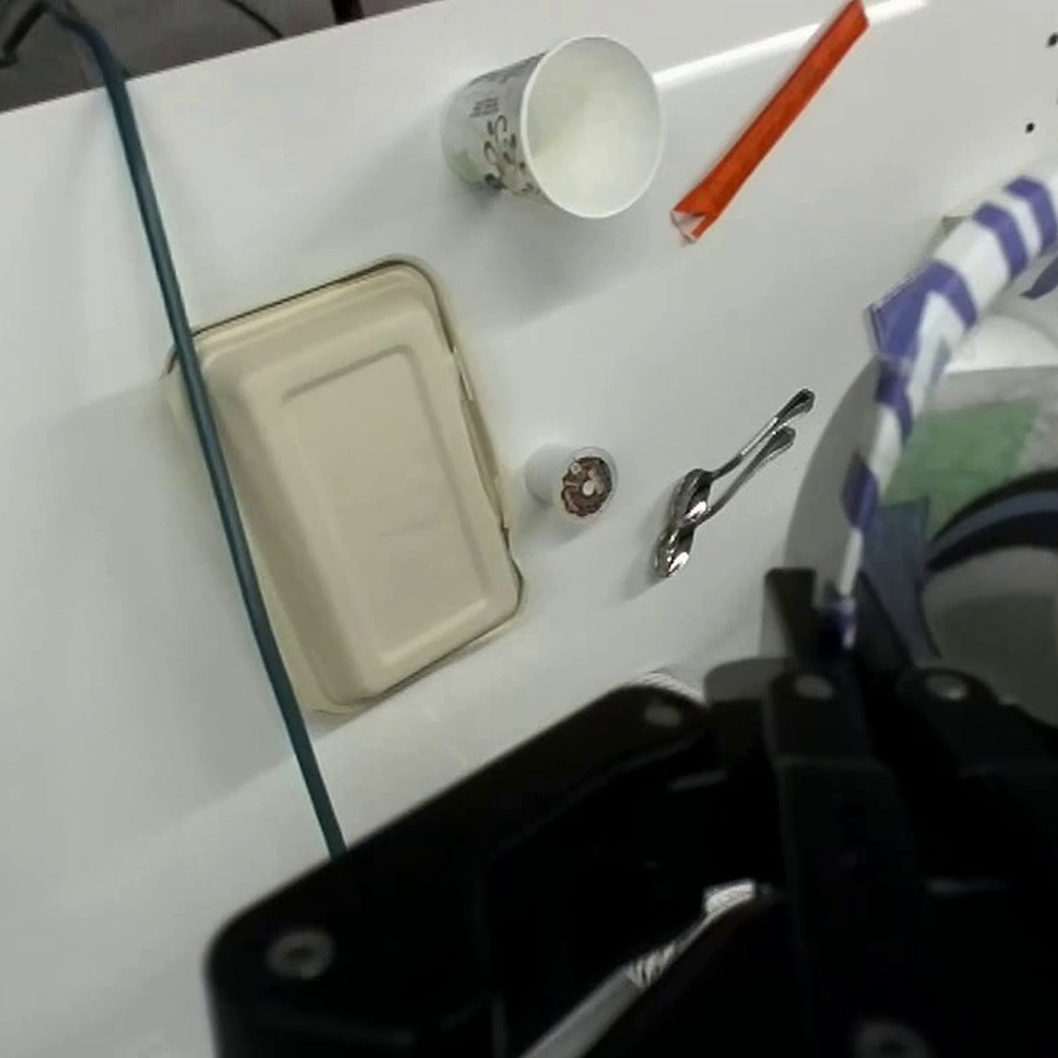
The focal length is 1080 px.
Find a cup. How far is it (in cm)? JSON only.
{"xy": [553, 122], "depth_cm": 54.2}
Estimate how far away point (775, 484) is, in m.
0.85
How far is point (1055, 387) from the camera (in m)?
0.16
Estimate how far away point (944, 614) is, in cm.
16.5
